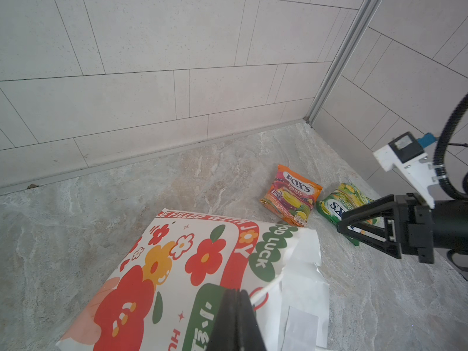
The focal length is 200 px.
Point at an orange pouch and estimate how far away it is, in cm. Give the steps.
Position in the image: (291, 198)
Opposite edges: (271, 186), (312, 208)
Apparent span = √((312 − 271)² + (208 − 186)²) = 47 px
Actual span ≈ 12.4 cm
Depth = focal length × actual span / apparent span = 200 × 12.4 / 47 = 52.8 cm
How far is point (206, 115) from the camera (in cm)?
57.3
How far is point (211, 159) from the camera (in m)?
0.574
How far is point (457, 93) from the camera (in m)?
0.475
